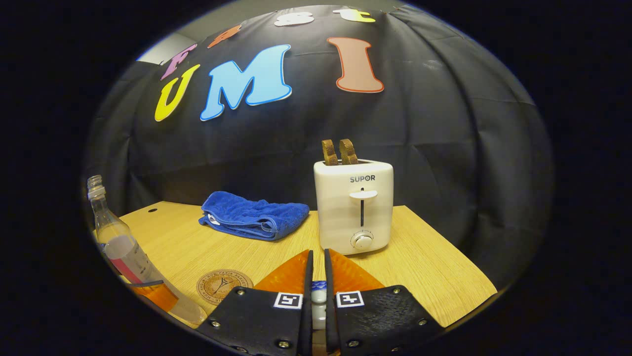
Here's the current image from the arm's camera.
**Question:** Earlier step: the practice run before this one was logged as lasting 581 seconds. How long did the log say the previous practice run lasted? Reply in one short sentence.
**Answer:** The previous practice run lasted 581 seconds.

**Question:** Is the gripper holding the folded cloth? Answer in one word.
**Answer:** No

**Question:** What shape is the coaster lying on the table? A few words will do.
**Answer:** Round and flat

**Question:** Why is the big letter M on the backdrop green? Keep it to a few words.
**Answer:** It's blue, not green

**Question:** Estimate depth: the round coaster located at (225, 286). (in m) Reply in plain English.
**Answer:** 0.137 metres.

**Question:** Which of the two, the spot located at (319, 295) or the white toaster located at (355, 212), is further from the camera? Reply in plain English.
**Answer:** The white toaster is deeper.

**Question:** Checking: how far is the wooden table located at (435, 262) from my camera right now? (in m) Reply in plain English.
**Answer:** Estimated at 0.160 metres.

